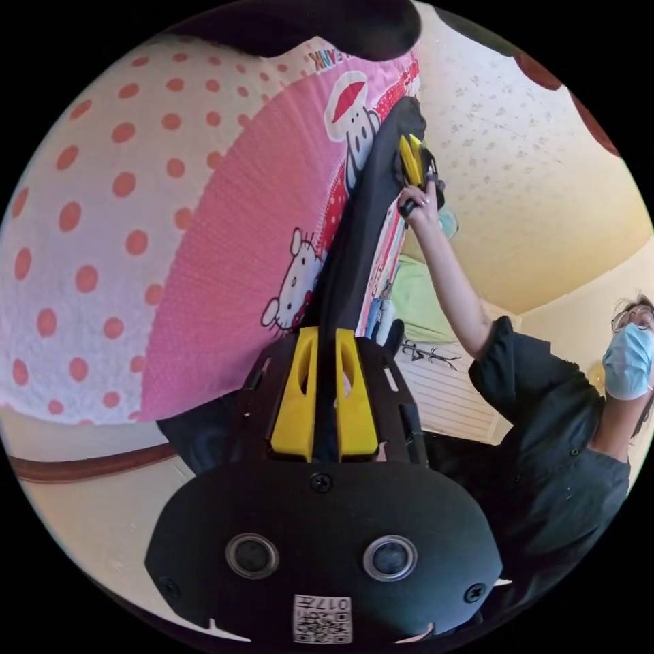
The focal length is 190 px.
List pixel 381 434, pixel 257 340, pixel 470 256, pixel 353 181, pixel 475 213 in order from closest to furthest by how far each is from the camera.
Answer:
pixel 381 434 < pixel 257 340 < pixel 353 181 < pixel 475 213 < pixel 470 256

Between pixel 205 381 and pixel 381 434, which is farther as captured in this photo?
pixel 205 381

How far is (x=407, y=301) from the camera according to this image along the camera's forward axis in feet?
7.364

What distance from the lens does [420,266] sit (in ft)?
7.321

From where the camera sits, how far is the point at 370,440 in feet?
0.210

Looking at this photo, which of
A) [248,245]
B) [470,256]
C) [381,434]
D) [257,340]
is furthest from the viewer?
[470,256]

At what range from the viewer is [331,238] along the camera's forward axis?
0.712 ft

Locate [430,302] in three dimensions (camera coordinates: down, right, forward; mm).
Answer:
(-406, 1243, 2197)

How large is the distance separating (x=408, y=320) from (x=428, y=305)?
1.080 ft

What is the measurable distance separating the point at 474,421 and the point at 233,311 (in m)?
3.299

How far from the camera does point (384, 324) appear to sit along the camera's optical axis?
103.5 cm

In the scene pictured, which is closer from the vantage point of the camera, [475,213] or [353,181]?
[353,181]

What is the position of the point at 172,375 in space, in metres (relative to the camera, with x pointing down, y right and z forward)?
(0.024, -0.093, 0.088)

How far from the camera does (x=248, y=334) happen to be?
0.138m

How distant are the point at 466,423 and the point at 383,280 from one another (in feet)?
8.682

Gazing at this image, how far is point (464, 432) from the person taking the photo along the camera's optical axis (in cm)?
224.3

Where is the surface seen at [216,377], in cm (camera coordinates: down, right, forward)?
(3.1, -8.5, 12.6)

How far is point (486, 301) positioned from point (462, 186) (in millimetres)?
1962

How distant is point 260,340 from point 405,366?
256.4 cm

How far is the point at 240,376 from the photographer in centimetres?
15.2

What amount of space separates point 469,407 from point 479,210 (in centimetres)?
250.1

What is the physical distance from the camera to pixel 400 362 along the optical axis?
96.50 inches
